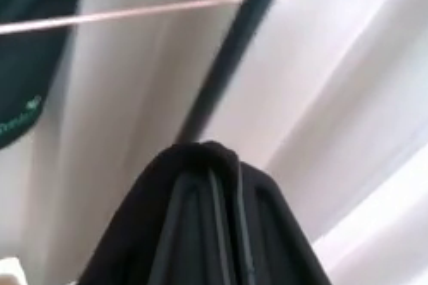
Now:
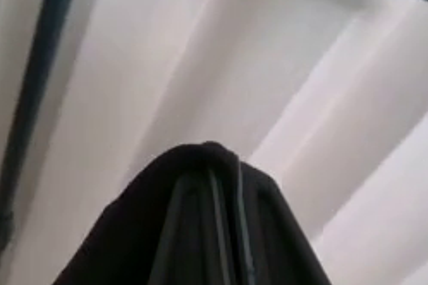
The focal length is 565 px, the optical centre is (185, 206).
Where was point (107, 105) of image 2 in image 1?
[273, 80]
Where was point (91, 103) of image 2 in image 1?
[259, 77]
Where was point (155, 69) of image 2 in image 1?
[328, 46]
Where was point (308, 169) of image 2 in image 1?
out of view
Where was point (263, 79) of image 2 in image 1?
out of view
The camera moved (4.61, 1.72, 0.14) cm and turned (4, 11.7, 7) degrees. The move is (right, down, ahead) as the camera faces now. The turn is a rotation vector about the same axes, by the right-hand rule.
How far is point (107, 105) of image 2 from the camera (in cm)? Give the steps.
Match in image 1: (273, 80)
Lens distortion: small
With the camera's turn undone = (273, 80) rotated by (-4, -11.7, -7) degrees = (143, 119)
Parallax in x = 143 - 107 = 36 px
Pixels from centre = 143 - 185 = -42 px
Depth = (focal length · move right - pixels from centre · move ahead) / parallax = (565 · 4.61 - (-42) · 0.14) / 36 = (2604.65 - (-5.88)) / 36 = 2610.53 / 36 = 72.5 cm
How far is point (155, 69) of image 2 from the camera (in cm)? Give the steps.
Match in image 1: (328, 46)
Lens distortion: small
With the camera's turn undone = (328, 46) rotated by (-4, -11.7, -7) degrees = (191, 83)
Parallax in x = 191 - 155 = 36 px
Pixels from centre = 191 - 185 = 6 px
Depth = (focal length · move right - pixels from centre · move ahead) / parallax = (565 · 4.61 - 6 · 0.14) / 36 = (2604.65 - 0.84) / 36 = 2603.81 / 36 = 72.3 cm
